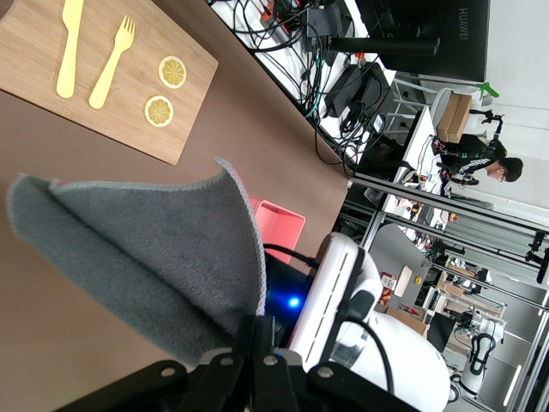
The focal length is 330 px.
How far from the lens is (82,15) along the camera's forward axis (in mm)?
506

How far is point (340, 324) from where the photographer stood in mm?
265

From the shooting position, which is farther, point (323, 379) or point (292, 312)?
point (292, 312)

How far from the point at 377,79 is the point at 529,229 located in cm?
74.1

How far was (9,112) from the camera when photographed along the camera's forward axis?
1.558ft

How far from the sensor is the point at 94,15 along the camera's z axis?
0.518 meters

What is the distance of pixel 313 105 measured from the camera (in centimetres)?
106.0

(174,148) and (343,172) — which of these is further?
(343,172)

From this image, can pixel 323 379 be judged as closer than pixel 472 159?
Yes

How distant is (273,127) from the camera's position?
0.940 metres

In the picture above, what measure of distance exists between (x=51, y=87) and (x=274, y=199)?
66.7cm

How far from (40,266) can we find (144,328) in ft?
1.680

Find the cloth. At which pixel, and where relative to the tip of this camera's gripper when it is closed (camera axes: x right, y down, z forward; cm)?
(147,266), offset (-6.7, -2.9, 3.2)

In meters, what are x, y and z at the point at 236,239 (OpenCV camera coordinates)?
(-0.023, 0.017, 0.186)

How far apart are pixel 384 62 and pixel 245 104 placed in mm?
600

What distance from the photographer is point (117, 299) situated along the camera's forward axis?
189mm

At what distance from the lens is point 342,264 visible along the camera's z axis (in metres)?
0.267

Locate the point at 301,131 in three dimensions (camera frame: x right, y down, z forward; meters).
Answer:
(0.077, -0.247, 1.056)
